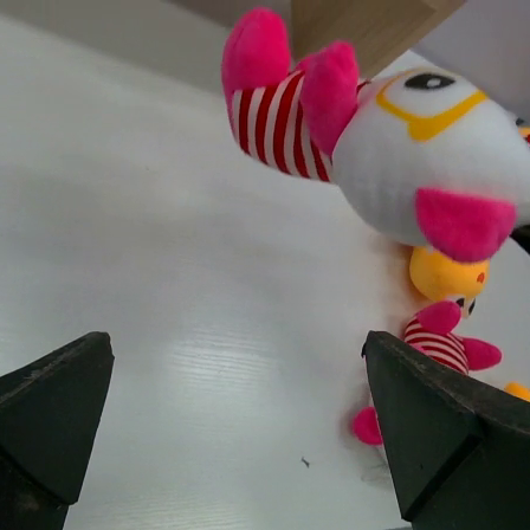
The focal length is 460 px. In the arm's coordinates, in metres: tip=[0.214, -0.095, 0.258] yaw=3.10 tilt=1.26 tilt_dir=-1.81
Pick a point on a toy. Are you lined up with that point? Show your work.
Toy: pixel (433, 165)
Spot straight below the gripper: (74, 399)
Error right in the picture: about 0.065 m
Error up in the picture: about 0.069 m
Picture right, in the arm's axes = (cos(yaw), sin(yaw)) = (cos(3.10), sin(3.10)) = (-0.999, 0.042)
Picture up, in the arm's axes = (-sin(yaw), cos(yaw)) = (-0.042, -0.999)
Move = error right * picture right + error up * picture up = 0.065 * (-0.999, 0.042) + 0.069 * (-0.042, -0.999) = (-0.068, -0.066) m
New position = tip + move = (0.214, -0.095) + (-0.068, -0.066) = (0.146, -0.161) m
Distance to move = sqrt((-0.068)^2 + (-0.066)^2) = 0.095 m
Lined up (within 0.02 m)? 0.095 >= 0.02, so no
